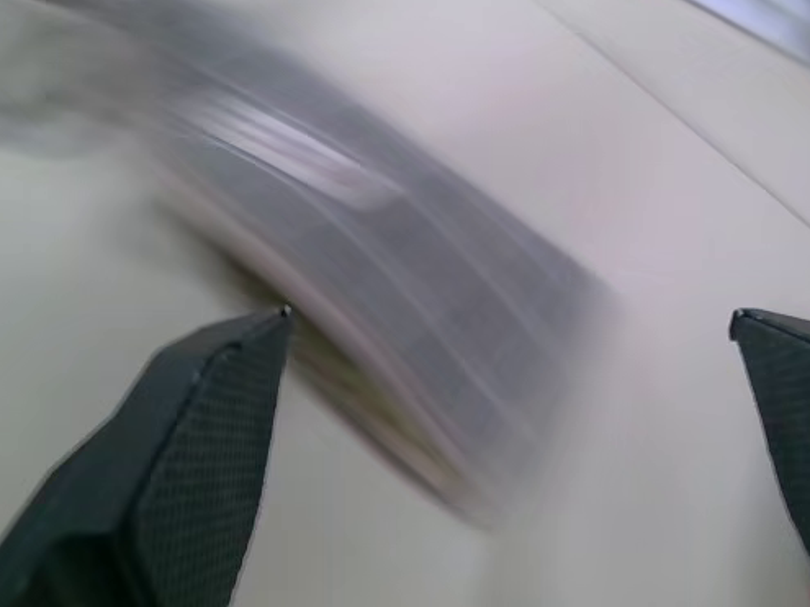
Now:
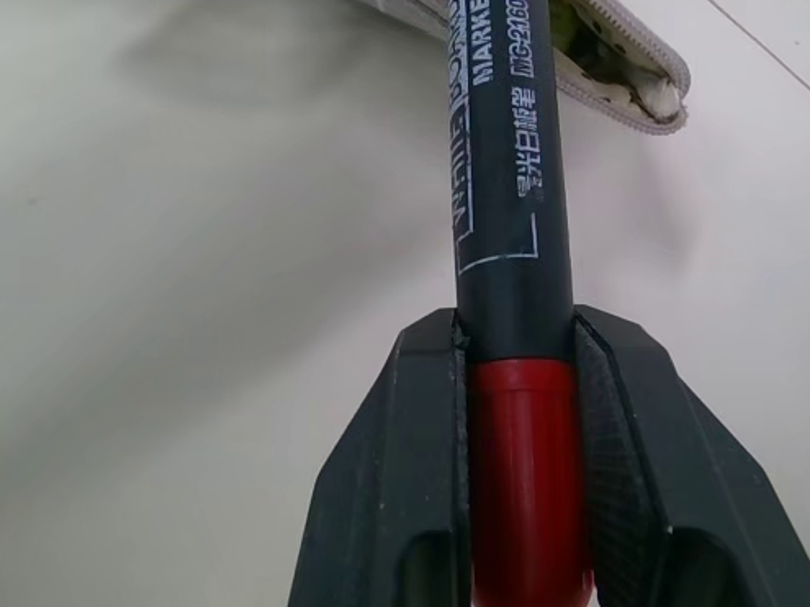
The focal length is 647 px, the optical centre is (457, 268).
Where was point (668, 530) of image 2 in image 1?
on the gripper
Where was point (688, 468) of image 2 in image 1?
on the gripper
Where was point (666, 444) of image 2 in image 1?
on the gripper
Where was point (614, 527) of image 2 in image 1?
on the gripper
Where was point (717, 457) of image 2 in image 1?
on the gripper
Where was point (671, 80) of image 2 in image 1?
moved
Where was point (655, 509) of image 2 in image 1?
on the gripper
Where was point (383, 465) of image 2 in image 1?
on the gripper
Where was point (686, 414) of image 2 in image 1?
on the gripper
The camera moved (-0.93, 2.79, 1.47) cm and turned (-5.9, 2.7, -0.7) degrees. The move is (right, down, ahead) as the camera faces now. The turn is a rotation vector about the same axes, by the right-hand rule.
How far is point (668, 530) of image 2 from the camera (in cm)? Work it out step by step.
In image 1: it moves with the camera, so can't triangulate
Depth by eye ≈ 5.8 cm
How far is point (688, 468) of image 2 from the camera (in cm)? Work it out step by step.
In image 1: it moves with the camera, so can't triangulate
Depth by eye ≈ 6.2 cm
